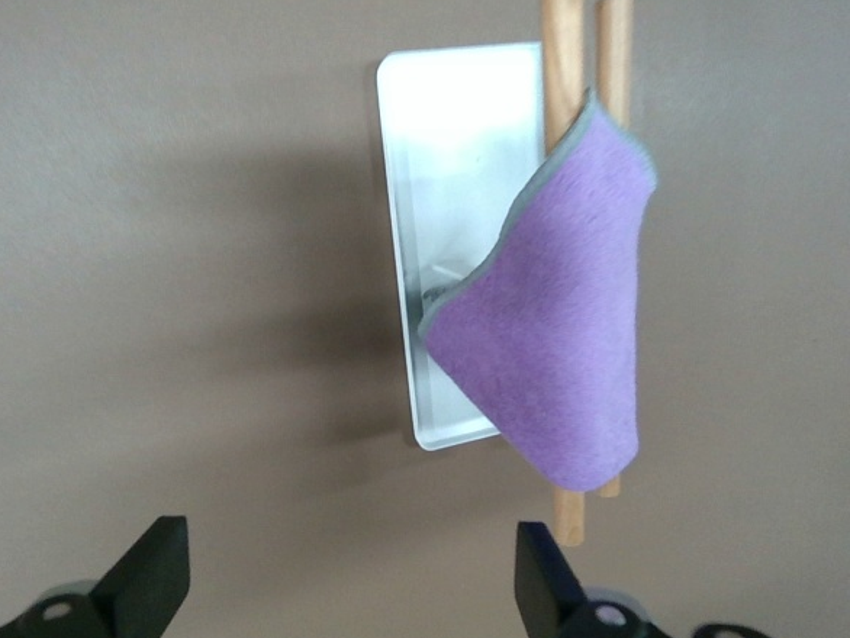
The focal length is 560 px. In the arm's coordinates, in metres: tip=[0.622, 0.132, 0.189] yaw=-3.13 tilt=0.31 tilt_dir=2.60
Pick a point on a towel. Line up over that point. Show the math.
Towel: at (533, 335)
Going straight down, the gripper lands at: (291, 372)
Offset right in the image ≈ 0.093 m
Offset up in the image ≈ 0.043 m
Image right, in the arm's axes = (cos(yaw), sin(yaw)) = (cos(-3.13), sin(-3.13)) = (-1.000, -0.012)
Image up, in the arm's axes = (-sin(yaw), cos(yaw)) = (0.012, -1.000)
Move = offset right × image right + offset up × image up = 0.093 × (-1.000, -0.012) + 0.043 × (0.012, -1.000) = (-0.092, -0.044) m
Goal = tip + move = (0.622, 0.132) + (-0.092, -0.044) = (0.530, 0.088) m
Length of the move = √((-0.092)² + (-0.044)²) = 0.102 m
Lined up to begin with (within 0.02 m)? 0.102 ≥ 0.02, so no
